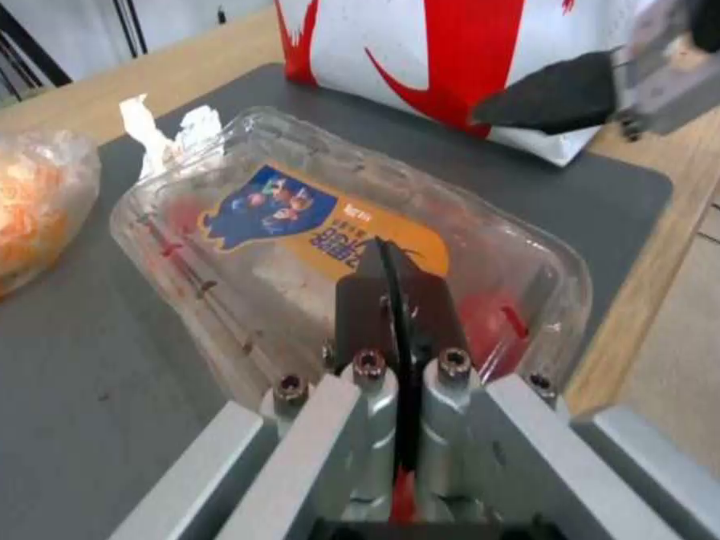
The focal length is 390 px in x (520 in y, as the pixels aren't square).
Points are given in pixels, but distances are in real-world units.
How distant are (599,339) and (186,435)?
0.518 ft

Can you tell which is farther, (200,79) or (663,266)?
(200,79)

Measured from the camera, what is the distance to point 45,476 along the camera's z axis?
0.140m

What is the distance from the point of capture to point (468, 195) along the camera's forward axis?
0.719 feet

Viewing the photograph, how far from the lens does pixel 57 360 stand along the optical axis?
0.180 meters

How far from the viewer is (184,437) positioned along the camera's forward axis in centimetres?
14.3

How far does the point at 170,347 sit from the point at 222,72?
362 millimetres

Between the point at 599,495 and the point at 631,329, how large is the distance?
10.9 centimetres

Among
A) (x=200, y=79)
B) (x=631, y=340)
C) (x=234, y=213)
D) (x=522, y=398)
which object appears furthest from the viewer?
(x=200, y=79)

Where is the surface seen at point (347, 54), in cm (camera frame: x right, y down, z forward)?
(-1.0, -12.2, 29.4)

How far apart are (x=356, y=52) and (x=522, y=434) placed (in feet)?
0.837

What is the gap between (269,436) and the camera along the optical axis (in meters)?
0.085

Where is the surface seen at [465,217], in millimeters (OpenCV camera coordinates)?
(55, -21, 207)

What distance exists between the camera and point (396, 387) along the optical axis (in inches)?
3.73

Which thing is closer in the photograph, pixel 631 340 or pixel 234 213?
pixel 631 340

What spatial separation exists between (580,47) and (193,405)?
21.2 cm

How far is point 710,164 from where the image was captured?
0.204 m

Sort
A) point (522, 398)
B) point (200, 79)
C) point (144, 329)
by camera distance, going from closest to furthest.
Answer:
point (522, 398) < point (144, 329) < point (200, 79)

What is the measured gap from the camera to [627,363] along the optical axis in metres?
0.143

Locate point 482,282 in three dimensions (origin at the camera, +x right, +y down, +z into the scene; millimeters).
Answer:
(55, 4, 178)

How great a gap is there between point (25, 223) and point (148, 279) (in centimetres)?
7.4

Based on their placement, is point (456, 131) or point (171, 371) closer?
point (171, 371)

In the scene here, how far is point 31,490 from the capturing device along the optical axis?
13.7 centimetres
